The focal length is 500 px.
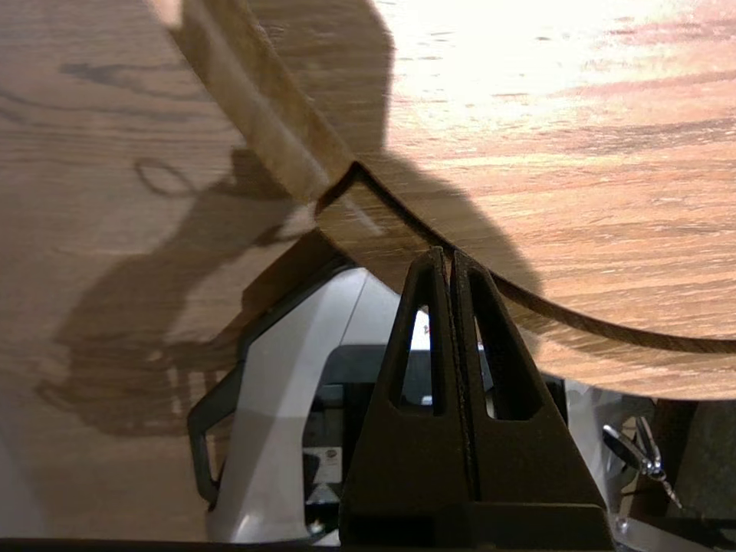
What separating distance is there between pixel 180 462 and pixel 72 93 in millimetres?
683

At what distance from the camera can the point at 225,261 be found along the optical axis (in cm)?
84.8

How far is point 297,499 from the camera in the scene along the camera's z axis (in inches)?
27.14

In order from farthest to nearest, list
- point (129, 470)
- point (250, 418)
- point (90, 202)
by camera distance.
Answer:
point (129, 470) > point (90, 202) > point (250, 418)

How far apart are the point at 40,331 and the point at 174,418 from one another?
26.9 centimetres

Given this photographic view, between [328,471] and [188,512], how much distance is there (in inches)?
20.24

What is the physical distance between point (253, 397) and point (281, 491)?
15.5 centimetres

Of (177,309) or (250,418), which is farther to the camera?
(177,309)

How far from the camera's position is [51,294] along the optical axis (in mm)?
849

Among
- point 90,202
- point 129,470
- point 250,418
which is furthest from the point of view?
point 129,470

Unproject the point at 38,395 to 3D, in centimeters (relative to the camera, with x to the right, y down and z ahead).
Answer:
(-57.8, 21.0, 92.2)

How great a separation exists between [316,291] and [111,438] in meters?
0.660

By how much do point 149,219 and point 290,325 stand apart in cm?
37.2

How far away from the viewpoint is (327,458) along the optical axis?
2.341ft

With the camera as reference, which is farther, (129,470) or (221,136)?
(129,470)

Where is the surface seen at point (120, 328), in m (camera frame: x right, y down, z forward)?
(-0.418, 0.089, 0.882)

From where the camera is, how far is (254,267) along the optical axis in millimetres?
855

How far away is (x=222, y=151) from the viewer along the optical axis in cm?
78.4

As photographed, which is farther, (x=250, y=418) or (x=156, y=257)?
(x=156, y=257)

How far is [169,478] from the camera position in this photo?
1022mm

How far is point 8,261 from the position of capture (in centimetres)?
82.7

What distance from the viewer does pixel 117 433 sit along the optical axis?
97.0 centimetres

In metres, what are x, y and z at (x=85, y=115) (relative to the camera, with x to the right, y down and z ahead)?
(-0.408, -0.233, 0.760)
